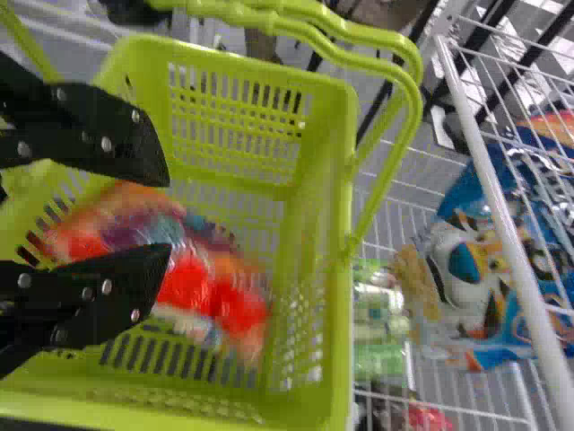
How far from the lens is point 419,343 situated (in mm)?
469

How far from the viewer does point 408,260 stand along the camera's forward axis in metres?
0.52

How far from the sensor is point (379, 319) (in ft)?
2.42

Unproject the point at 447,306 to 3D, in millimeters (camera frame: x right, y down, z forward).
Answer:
(193, 115, 432)

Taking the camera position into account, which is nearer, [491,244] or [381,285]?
[491,244]

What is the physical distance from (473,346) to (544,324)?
0.25 metres

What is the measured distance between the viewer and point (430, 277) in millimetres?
467

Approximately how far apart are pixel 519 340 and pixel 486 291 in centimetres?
5.8

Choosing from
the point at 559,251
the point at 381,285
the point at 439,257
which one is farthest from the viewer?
the point at 381,285

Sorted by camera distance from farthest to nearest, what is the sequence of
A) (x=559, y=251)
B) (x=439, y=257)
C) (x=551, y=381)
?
(x=439, y=257), (x=559, y=251), (x=551, y=381)

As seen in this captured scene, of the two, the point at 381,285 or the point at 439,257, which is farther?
the point at 381,285

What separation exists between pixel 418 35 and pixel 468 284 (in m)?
1.28

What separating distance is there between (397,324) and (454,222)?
36.6 cm

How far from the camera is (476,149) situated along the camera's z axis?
28.6cm

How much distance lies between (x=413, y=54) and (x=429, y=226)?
1.209 ft

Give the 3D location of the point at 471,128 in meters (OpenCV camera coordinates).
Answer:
(0.154, -0.073, 0.301)

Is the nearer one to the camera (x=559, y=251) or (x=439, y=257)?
(x=559, y=251)

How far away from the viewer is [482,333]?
394 millimetres

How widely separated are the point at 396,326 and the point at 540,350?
59.5cm

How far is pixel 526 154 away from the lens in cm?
40.6

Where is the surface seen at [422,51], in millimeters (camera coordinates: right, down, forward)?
(164, -201, 436)

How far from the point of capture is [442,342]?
43.9 cm

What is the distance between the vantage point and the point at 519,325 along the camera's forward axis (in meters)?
0.36
